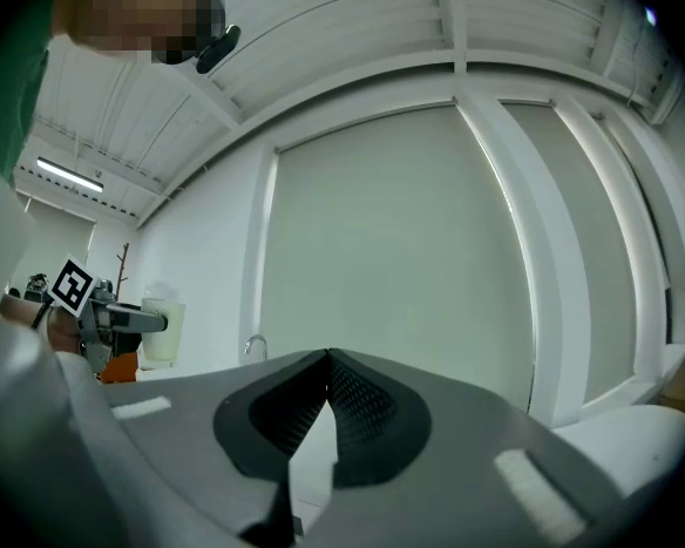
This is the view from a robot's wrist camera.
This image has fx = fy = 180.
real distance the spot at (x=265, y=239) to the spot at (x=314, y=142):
0.9 m
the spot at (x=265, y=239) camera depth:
1.2 m
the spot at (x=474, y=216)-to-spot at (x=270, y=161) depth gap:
0.5 m
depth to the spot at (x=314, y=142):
1.3 m
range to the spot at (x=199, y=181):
1.6 m
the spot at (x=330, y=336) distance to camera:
0.9 m
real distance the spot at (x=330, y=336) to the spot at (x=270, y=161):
1.5 m
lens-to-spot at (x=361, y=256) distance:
1.0 m
